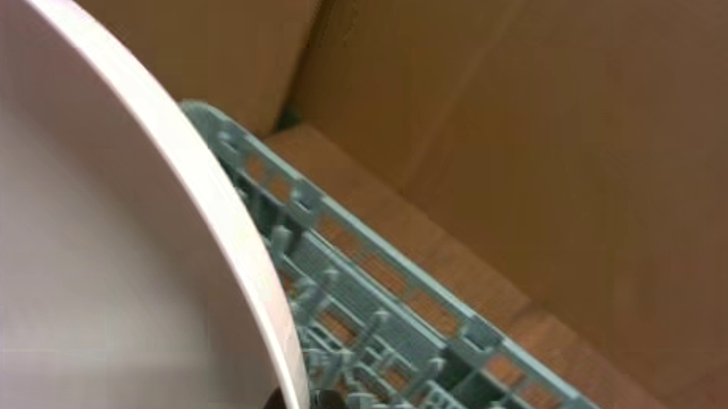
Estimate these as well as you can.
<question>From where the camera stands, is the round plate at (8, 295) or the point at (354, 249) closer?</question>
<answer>The round plate at (8, 295).</answer>
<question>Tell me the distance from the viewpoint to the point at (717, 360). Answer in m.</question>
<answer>About 0.528 metres from the camera.</answer>
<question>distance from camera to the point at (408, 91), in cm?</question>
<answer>It's about 60.2 centimetres away.</answer>
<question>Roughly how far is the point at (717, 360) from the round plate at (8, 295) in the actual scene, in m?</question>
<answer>0.605 metres or so.</answer>
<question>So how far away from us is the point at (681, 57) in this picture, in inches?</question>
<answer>Estimated at 18.2 inches.</answer>
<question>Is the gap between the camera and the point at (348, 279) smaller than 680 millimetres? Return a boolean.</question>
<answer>true</answer>
